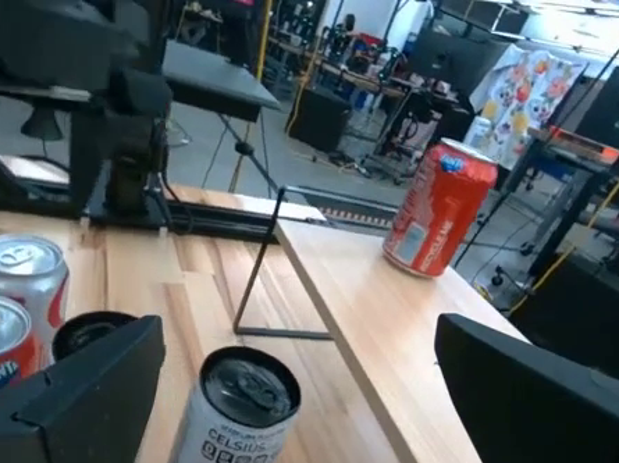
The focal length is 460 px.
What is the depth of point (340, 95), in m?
4.78
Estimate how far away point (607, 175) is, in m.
2.40
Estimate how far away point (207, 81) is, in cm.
105.5
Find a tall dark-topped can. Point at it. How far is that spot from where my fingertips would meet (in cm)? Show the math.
Where the fingertips would meet: at (307, 329), depth: about 10.9 cm
Tall dark-topped can: at (244, 416), depth: about 21.4 cm
Forward = object depth - fingertip depth = 21.4 - 10.9 = 10.5 cm
Right of the fingertips: about -2.0 cm
Down from the fingertips: about 5.9 cm
Distance = sqrt(forward^2 + right^2 + down^2) = sqrt(10.5^2 + (-2.0)^2 + 5.9^2) = 12.2 cm
